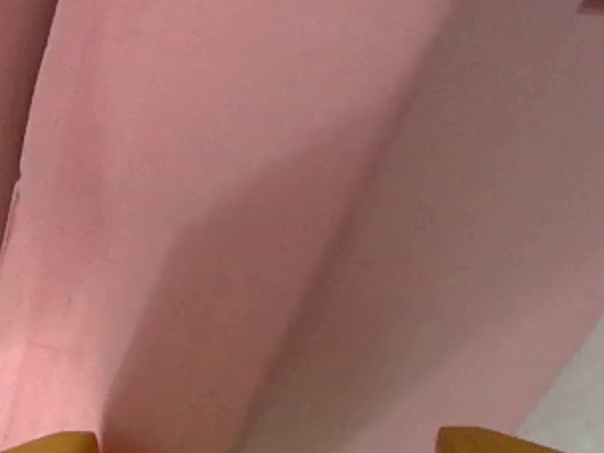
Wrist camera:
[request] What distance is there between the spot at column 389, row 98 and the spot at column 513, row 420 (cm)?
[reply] Around 12.0 centimetres
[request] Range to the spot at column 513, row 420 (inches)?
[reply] Around 6.4 inches
